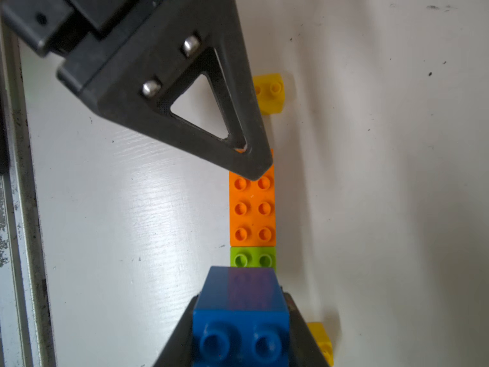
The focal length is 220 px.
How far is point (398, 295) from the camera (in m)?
0.194
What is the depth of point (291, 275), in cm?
20.1
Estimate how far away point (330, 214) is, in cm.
20.2
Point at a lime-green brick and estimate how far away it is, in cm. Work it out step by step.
Pixel: (247, 256)
Opposite edges: (230, 258), (275, 258)
Apparent size = 275 - 230 = 45 px
Actual size ≈ 3.0 cm
Distance = focal length * actual size / apparent size = 220 * 3.0 / 45 = 14.7 cm
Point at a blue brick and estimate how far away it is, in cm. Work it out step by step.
Pixel: (241, 314)
Opposite edges: (193, 324), (289, 325)
Apparent size = sqrt((289 - 193)^2 + (325 - 324)^2) = 96 px
Actual size ≈ 3.2 cm
Distance = focal length * actual size / apparent size = 220 * 3.2 / 96 = 7.3 cm
